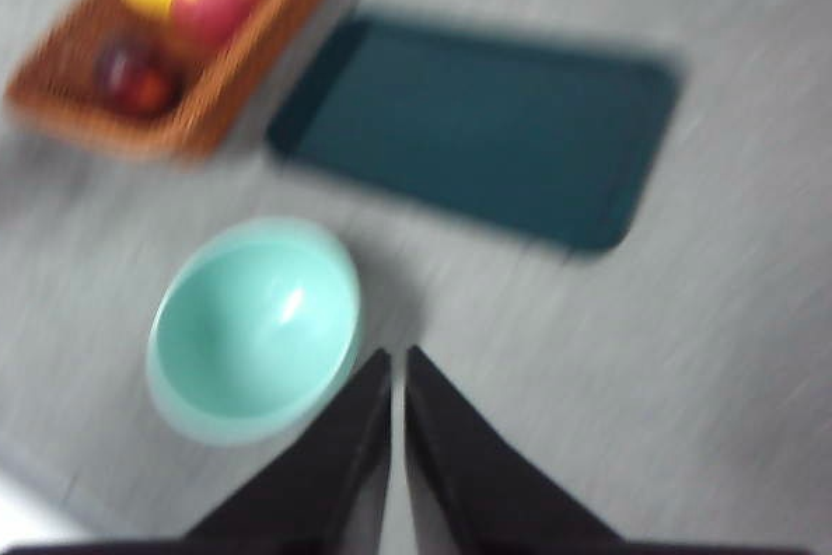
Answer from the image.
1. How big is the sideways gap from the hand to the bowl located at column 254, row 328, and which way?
Maybe 0.089 m to the left.
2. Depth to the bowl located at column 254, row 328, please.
It's about 0.396 m away.
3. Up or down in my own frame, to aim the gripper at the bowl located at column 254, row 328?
Move the gripper down.
